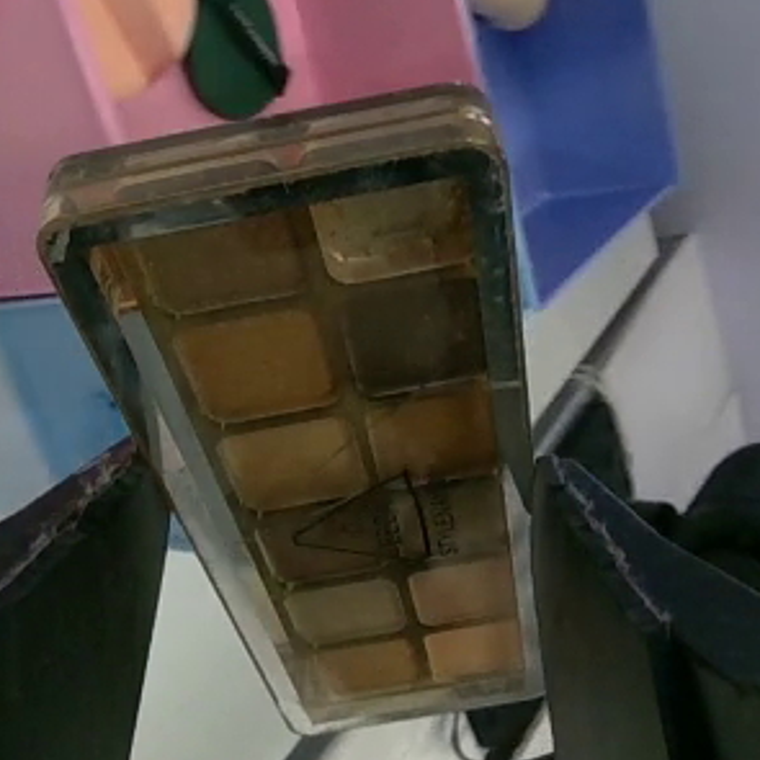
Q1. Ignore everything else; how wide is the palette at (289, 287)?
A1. 0.051 m.

